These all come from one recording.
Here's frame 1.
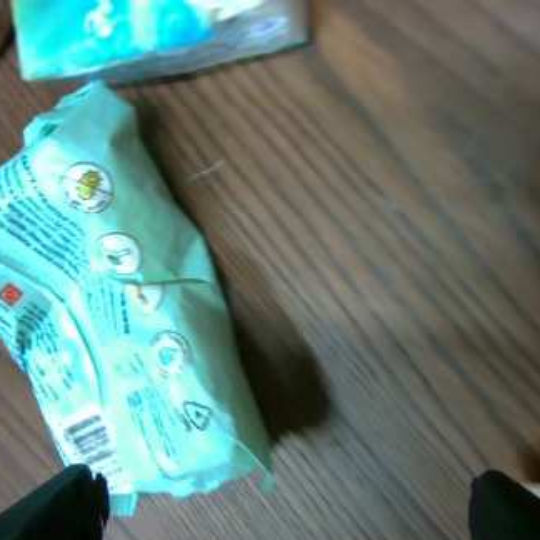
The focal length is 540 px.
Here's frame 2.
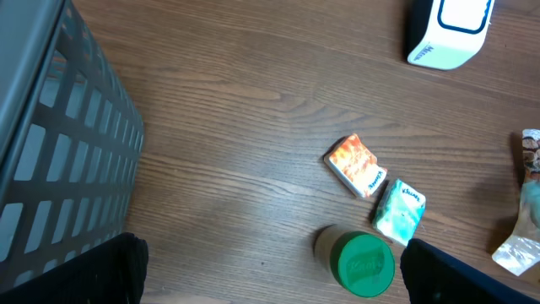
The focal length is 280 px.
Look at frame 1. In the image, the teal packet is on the left.
